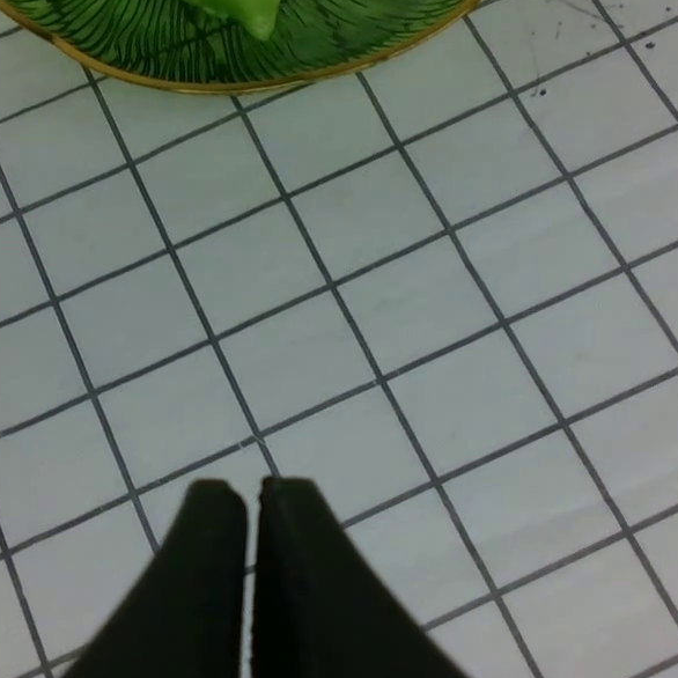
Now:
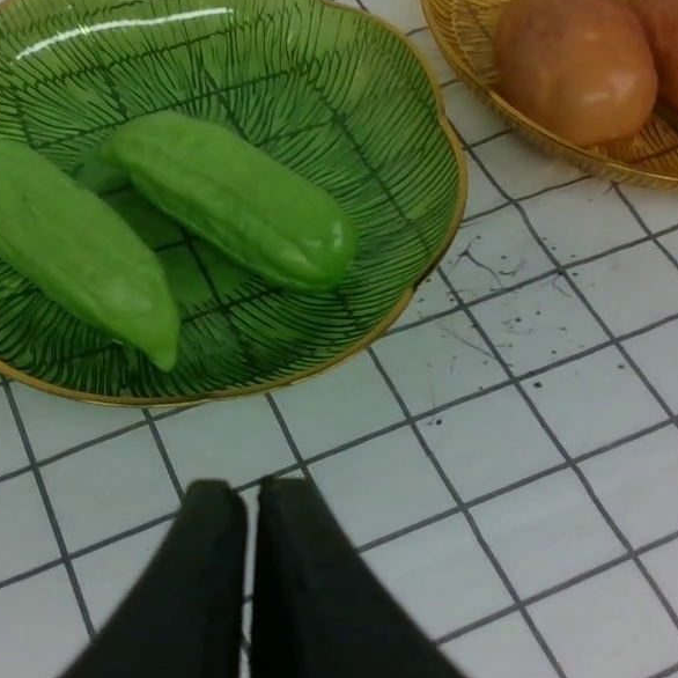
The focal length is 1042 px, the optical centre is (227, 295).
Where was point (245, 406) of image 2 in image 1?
[338, 89]
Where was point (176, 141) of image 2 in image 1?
out of view
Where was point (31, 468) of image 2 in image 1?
[128, 165]
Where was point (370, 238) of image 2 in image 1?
out of view
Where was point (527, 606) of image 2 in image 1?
[632, 268]
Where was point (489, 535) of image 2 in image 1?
[595, 202]
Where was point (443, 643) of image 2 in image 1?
[546, 307]
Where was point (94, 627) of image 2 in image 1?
[203, 309]
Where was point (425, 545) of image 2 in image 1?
[527, 216]
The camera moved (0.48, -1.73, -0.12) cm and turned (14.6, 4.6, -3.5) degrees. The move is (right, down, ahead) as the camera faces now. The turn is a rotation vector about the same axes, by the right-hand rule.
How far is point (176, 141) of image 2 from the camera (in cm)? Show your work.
Match in image 1: out of view, so can't triangulate
Depth: about 43.5 cm
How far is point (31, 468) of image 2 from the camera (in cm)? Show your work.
Match in image 1: (128, 165)
Lens distortion: small
With the camera's turn undone = (128, 165) rotated by (-14.6, -4.6, 3.5) degrees = (42, 423)
Shift in y = 423 - 468 = -45 px
Pixels from centre = 423 - 295 = 128 px
Depth = (focal length * move down - pixels from centre * move ahead) / shift = (1042 * (-1.73) - 128 * (-0.12)) / (-45) = (-1802.66 - (-15.36)) / (-45) = -1787.3 / (-45) = 39.7 cm
